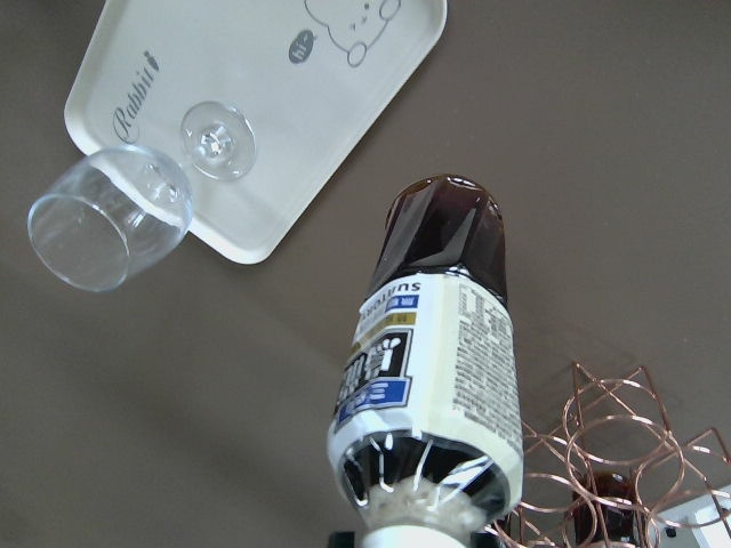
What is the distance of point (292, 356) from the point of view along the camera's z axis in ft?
1.901

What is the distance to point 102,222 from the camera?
0.297 meters

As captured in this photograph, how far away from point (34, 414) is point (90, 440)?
0.083m

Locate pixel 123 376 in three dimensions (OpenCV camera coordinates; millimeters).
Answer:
(-298, 128, 648)

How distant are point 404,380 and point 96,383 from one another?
62.8cm

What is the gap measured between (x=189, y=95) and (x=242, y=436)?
1.360 ft

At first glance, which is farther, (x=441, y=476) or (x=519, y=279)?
(x=519, y=279)

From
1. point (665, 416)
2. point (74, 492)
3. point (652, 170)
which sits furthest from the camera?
point (74, 492)

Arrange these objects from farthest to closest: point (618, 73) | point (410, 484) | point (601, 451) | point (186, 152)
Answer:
point (601, 451) → point (186, 152) → point (618, 73) → point (410, 484)

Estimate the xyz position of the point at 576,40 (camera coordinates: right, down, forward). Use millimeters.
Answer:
(151, -167, 380)

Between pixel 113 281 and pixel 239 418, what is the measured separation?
0.374 m

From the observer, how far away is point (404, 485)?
0.137 m

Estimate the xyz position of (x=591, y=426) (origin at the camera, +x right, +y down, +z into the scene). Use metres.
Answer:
(0.234, 0.161, 0.551)

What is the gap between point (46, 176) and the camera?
1.714 ft

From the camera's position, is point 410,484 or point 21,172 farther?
point 21,172

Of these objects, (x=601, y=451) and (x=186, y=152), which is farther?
(x=601, y=451)

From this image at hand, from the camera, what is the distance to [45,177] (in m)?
0.523

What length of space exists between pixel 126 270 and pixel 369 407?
0.717 feet

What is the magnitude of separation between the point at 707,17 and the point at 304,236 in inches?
13.94

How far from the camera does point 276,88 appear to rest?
1.430 feet

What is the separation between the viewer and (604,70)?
386 mm

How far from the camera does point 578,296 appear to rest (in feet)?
1.574

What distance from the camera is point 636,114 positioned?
15.60 inches
